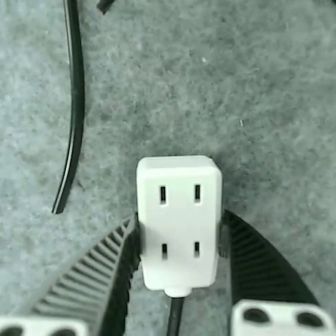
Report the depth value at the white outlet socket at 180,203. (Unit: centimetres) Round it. 10
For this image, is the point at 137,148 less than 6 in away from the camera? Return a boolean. True
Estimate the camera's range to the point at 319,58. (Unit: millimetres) 109
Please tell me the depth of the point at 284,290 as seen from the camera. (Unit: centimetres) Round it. 8
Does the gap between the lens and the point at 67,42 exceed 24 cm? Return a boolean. False
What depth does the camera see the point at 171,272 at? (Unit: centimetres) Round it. 11
